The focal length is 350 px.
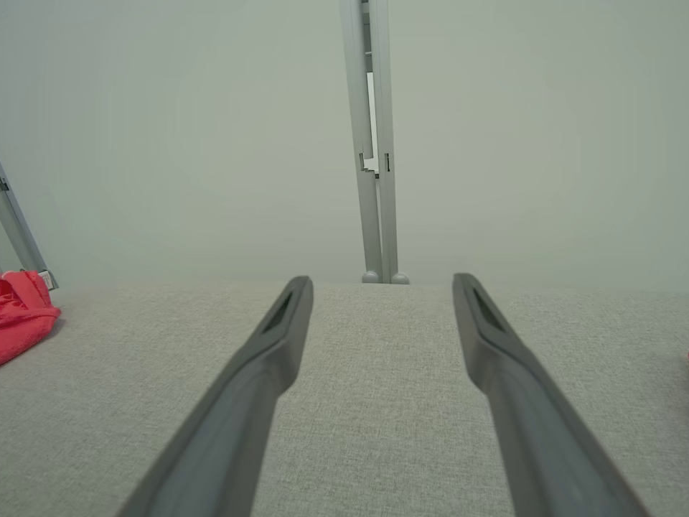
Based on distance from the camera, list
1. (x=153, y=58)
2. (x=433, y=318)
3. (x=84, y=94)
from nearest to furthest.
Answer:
(x=433, y=318), (x=153, y=58), (x=84, y=94)

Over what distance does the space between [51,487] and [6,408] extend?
0.433 ft

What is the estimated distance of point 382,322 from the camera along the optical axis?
0.389m

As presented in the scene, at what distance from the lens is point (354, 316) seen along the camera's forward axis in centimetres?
40.8

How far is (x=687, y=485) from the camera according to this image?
0.196m

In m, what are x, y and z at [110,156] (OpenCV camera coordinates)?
(-0.564, -0.245, 0.878)

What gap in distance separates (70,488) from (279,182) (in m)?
0.630

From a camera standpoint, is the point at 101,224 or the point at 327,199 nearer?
the point at 327,199

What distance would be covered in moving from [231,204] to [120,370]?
21.22 inches

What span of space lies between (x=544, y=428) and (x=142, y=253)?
1.087 meters

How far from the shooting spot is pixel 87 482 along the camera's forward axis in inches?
10.01

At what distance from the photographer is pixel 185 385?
0.329 metres

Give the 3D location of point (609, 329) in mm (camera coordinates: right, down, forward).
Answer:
(268, 73, 337)

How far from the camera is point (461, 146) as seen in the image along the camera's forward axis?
2.117ft

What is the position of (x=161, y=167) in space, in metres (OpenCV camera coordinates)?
(-0.429, -0.213, 0.853)

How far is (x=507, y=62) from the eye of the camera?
57.3cm

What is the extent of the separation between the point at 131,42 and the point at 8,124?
46.3 centimetres

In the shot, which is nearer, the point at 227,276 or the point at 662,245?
the point at 662,245

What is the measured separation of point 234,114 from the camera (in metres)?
0.753

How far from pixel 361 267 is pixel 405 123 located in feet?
1.072

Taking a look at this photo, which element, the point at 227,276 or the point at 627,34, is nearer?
the point at 627,34

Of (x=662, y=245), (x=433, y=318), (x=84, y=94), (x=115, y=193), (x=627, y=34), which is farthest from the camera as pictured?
(x=115, y=193)

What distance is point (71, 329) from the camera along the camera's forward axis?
1.496ft
